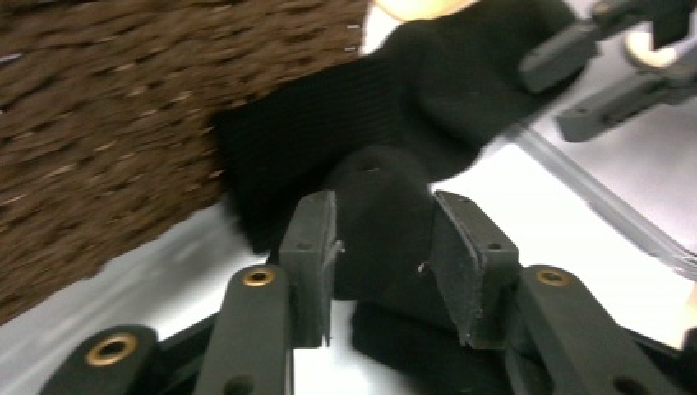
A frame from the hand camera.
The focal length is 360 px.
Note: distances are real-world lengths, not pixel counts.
Operator: Point [597, 107] is how far from point [56, 60]? Reply in plain English.
Robot: Around 19.8 centimeters, point to point.
Operator: What's the as-the-crow-flies distance from point [632, 255] to point [577, 158]? Reply in plain English.
Robot: Best guess: 5.9 centimeters.
Operator: Which is further into the scene, point [56, 60] or point [392, 84]? Reply in plain English.
Robot: Point [392, 84] is further away.
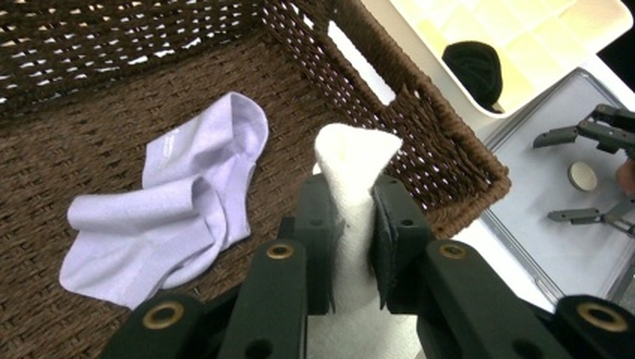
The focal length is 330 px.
Operator: Point [497, 100] is how far from point [48, 287]? Reply in plain English.
Robot: Around 40.6 centimeters, point to point.
Operator: What's the as-the-crow-flies distance from point [614, 77] to point [267, 126]? Reply in plain English.
Robot: Best guess: 50.1 centimeters.
Operator: Which is further into the scene, point [614, 77] or point [497, 100]? Reply in plain English.
Robot: Point [614, 77] is further away.
